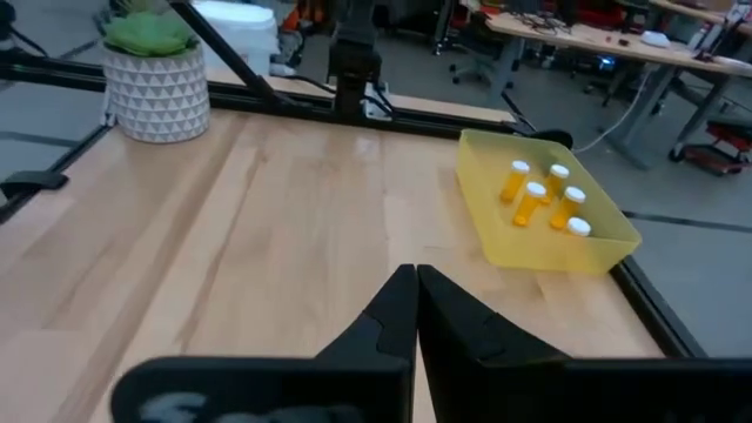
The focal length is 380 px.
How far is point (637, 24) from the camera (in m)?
3.27
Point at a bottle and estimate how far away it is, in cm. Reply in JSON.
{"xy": [536, 189], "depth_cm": 51.7}
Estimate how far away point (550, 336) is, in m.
0.41
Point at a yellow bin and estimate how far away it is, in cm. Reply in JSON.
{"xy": [534, 247], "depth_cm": 45.5}
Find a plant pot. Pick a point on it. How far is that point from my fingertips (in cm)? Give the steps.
Where the fingertips would meet: pixel (414, 278), depth: about 10.9 cm
Plant pot: pixel (158, 89), depth: about 51.2 cm
Ahead = object depth - fingertip depth = 51.2 - 10.9 = 40.3 cm
Right of the fingertips: about -30.8 cm
Down from the fingertips: about -18.6 cm
Distance = sqrt(ahead^2 + right^2 + down^2) = sqrt(40.3^2 + (-30.8)^2 + (-18.6)^2) = 54.0 cm
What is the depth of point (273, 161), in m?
0.58
